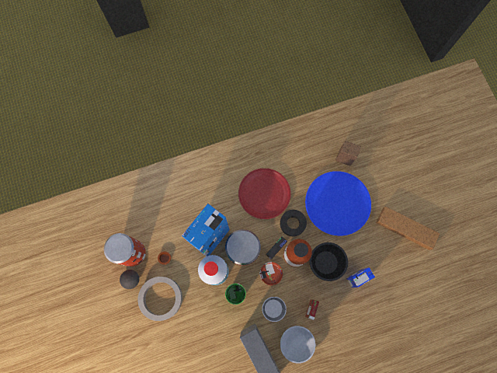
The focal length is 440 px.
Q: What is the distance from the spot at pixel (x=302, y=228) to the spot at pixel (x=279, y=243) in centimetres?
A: 6.8
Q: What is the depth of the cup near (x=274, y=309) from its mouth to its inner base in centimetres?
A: 3.5
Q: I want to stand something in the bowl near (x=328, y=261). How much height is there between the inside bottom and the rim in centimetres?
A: 3.6
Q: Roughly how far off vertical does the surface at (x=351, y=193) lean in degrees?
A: 90
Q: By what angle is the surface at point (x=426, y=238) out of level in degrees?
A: 0
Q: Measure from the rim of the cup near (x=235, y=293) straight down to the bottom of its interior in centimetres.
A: 6.6
